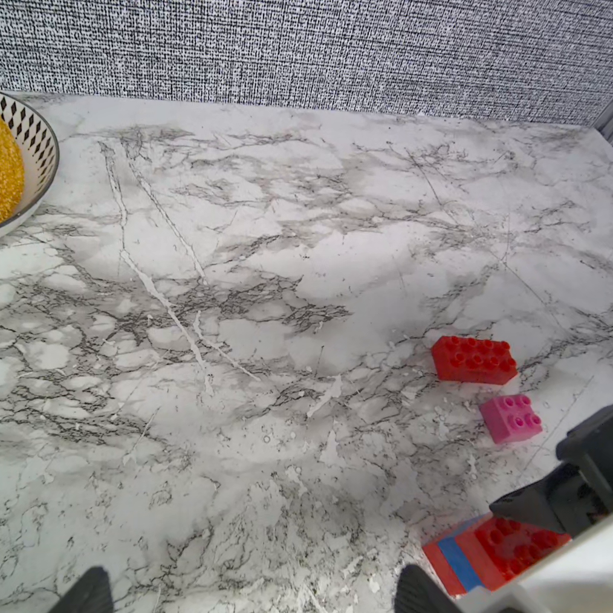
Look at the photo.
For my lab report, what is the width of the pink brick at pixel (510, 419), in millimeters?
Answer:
36 mm
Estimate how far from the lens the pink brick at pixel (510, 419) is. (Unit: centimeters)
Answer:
31.2 cm
